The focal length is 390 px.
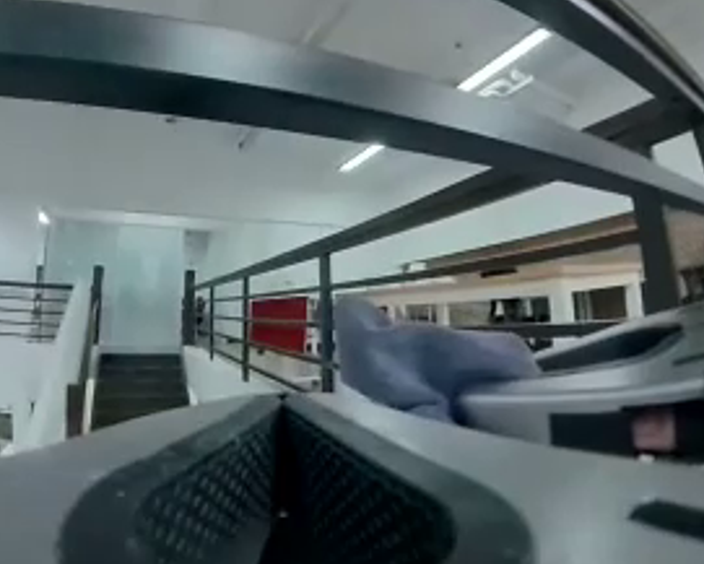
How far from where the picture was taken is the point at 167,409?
4736mm

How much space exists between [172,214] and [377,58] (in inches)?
158.86

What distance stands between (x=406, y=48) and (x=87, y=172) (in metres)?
5.10

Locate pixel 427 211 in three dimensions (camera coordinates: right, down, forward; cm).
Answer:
(24.6, -22.1, 126.6)

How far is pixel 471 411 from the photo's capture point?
0.18 metres

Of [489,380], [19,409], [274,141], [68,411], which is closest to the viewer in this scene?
[489,380]

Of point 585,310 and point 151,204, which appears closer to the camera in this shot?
point 585,310

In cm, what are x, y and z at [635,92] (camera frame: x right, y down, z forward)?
(323.0, -191.7, 367.9)

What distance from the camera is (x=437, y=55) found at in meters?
4.09

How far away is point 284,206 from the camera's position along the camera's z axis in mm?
6824

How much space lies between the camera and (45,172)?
481.5 cm

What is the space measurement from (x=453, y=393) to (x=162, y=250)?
8.10 metres

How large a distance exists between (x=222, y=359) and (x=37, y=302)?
3.58 metres

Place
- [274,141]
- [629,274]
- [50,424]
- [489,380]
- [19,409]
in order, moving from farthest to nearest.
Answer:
1. [274,141]
2. [19,409]
3. [50,424]
4. [629,274]
5. [489,380]

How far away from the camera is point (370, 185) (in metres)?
7.66

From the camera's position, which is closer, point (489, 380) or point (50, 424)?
point (489, 380)

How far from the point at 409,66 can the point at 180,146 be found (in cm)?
394.6

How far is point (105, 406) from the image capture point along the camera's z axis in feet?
14.40

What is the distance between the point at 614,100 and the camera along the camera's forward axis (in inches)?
154.10

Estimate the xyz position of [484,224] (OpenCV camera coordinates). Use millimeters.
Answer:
(1971, -800, 5785)

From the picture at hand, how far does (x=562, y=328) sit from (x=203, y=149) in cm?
640.3

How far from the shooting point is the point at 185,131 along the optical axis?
585.9 centimetres

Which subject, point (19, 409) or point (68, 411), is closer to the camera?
point (68, 411)
